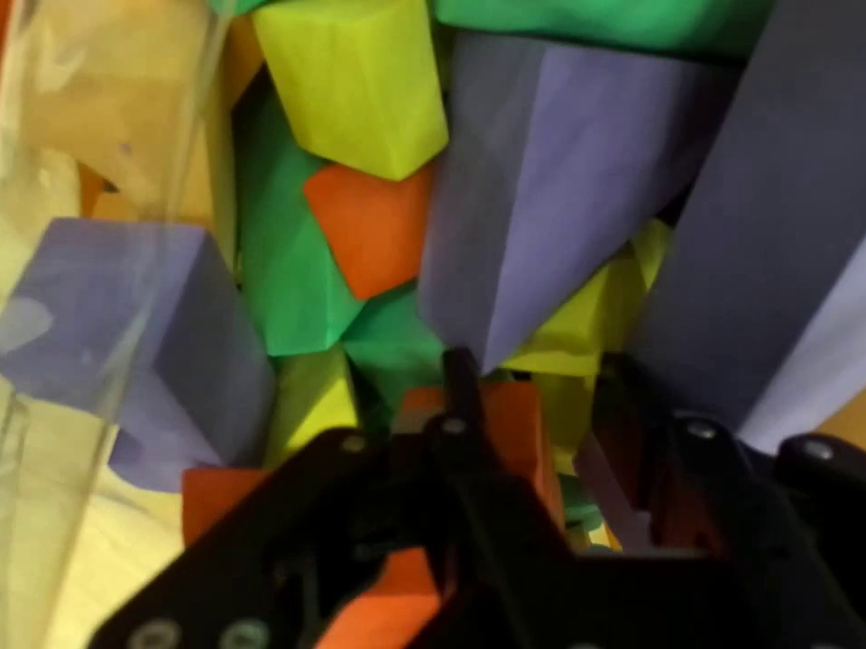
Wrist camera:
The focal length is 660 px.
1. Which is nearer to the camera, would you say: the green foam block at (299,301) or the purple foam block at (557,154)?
purple foam block
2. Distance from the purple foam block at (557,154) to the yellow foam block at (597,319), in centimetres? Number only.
4.6
